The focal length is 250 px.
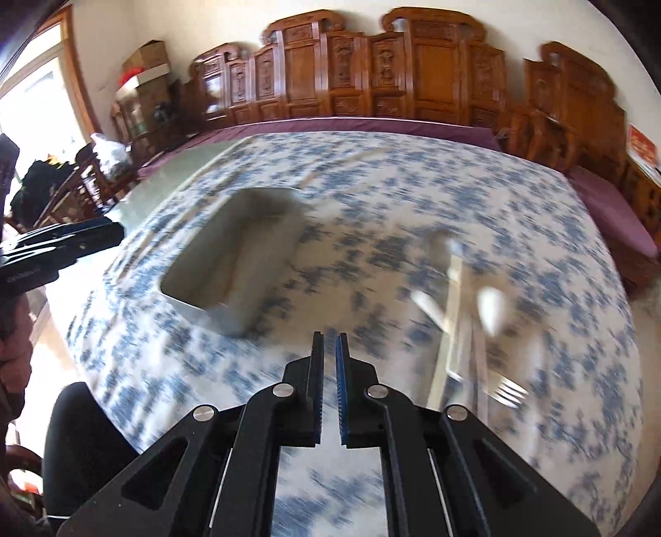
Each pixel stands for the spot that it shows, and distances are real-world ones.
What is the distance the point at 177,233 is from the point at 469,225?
50.2cm

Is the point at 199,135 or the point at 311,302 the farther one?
the point at 199,135

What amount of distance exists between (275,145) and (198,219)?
0.340 metres

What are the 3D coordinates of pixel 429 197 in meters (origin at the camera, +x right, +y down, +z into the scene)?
(0.165, -0.133, 0.378)

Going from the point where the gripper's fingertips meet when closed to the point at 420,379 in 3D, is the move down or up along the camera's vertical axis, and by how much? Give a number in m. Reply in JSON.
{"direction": "down", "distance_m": 0.054}

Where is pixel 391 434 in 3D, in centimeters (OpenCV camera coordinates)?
(1.7, 4.3, 6.0)

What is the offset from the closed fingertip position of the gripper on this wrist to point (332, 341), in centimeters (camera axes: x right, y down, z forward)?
(0.3, 2.5, 11.5)

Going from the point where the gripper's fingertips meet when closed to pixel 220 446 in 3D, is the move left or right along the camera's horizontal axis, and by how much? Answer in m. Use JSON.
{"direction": "left", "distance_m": 0.035}

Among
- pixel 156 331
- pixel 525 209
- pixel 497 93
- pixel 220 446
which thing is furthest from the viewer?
pixel 497 93

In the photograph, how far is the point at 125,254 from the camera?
41.0cm

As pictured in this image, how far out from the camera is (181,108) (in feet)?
4.707

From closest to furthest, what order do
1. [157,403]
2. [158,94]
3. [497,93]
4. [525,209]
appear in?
1. [157,403]
2. [525,209]
3. [497,93]
4. [158,94]

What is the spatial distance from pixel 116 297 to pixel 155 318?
0.139 metres

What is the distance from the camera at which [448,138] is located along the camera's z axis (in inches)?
32.26

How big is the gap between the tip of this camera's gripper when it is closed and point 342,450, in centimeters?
11.6

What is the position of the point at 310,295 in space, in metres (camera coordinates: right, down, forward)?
(-0.021, 0.019, 0.284)

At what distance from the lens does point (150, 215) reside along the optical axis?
49.7cm

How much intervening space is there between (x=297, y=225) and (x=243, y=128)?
135.9cm

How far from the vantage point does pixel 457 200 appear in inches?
14.53

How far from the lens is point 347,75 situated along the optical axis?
0.993 metres

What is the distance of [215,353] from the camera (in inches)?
9.81

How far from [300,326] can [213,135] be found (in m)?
1.612

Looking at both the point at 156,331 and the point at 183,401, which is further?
the point at 156,331

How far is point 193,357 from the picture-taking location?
0.248 meters

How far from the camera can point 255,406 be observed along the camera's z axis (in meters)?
0.070

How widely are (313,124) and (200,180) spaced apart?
75.4 centimetres

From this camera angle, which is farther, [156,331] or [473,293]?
[156,331]
